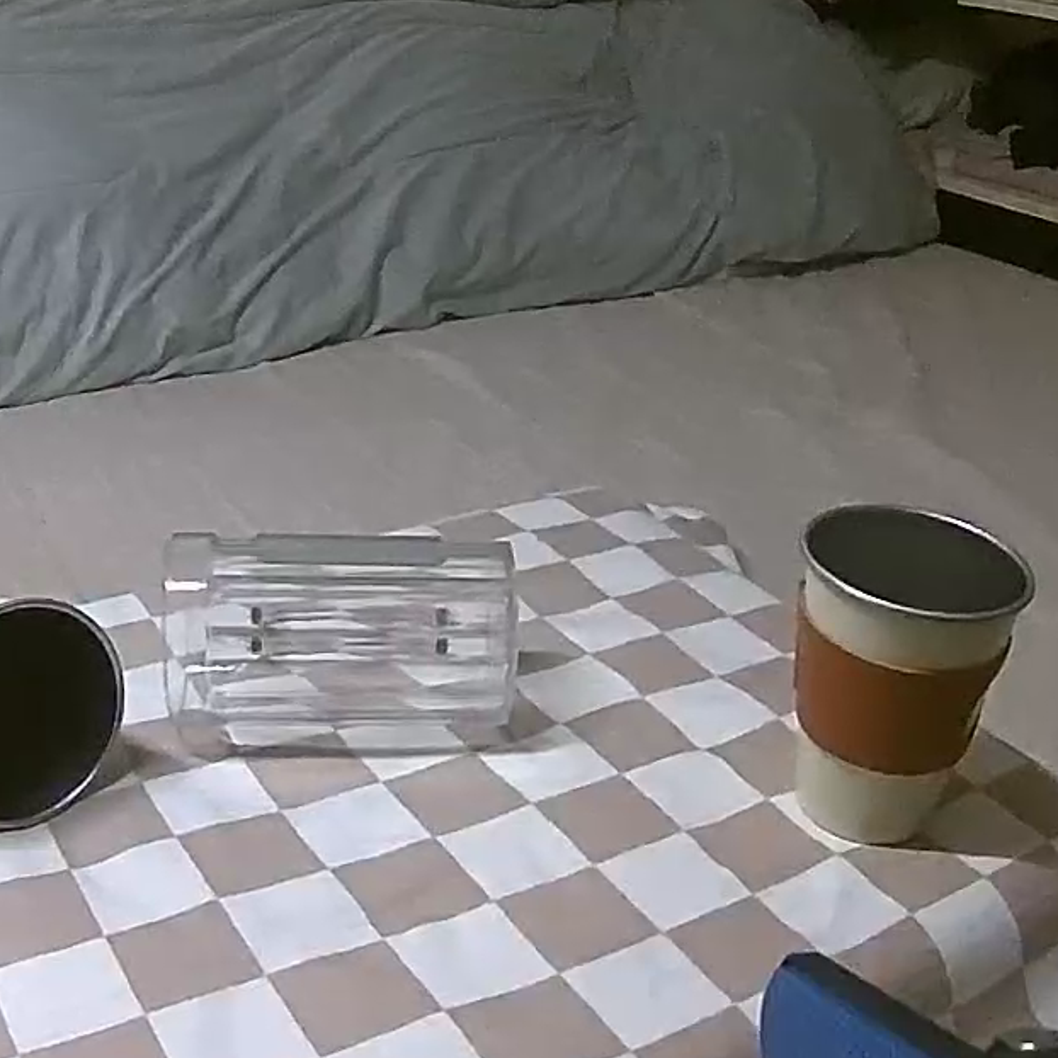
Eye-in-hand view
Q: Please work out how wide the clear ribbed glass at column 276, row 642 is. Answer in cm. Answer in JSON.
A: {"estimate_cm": 8.4}
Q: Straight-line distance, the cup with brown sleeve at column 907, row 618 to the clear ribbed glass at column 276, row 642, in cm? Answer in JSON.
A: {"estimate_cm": 22.4}
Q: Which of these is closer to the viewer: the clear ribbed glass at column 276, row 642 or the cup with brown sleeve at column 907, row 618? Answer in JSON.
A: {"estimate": "cup with brown sleeve"}
